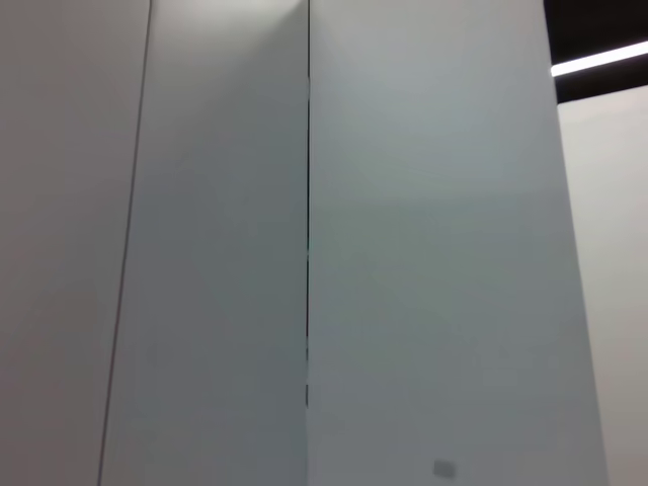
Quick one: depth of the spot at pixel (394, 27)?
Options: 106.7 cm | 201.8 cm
106.7 cm
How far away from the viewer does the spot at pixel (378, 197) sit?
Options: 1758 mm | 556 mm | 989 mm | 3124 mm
989 mm
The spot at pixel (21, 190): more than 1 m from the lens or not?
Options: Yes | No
No
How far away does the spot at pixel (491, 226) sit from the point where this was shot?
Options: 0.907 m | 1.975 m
0.907 m
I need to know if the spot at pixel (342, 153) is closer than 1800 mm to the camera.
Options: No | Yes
Yes
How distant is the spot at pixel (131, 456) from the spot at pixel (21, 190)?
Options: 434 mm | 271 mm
271 mm
